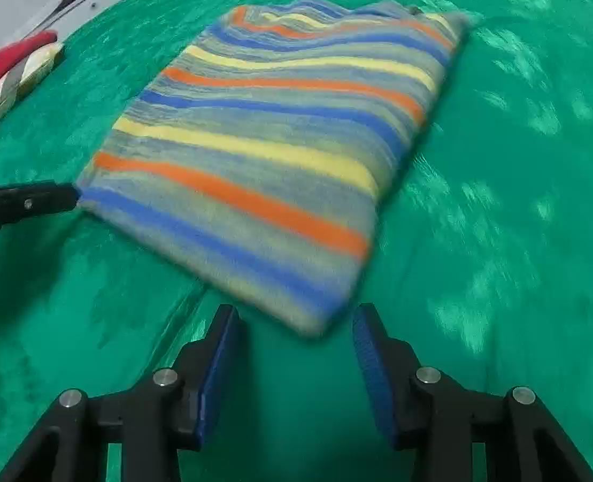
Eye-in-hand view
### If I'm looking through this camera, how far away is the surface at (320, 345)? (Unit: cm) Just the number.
11.7

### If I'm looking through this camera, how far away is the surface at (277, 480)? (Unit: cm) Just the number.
9.4

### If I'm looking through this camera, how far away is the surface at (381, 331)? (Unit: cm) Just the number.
9.6

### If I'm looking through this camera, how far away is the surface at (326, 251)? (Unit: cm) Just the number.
12.0

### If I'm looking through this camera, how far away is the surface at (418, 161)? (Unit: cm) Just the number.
15.3

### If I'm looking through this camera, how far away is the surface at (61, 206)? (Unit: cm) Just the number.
15.9

